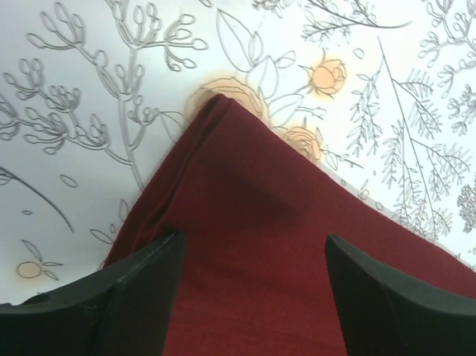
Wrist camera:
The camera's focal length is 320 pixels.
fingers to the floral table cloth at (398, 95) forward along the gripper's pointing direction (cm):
7.6
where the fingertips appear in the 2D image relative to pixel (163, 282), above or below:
above
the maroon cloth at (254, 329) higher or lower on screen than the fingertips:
lower
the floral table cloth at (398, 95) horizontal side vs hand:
right
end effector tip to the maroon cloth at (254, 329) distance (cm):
7.0
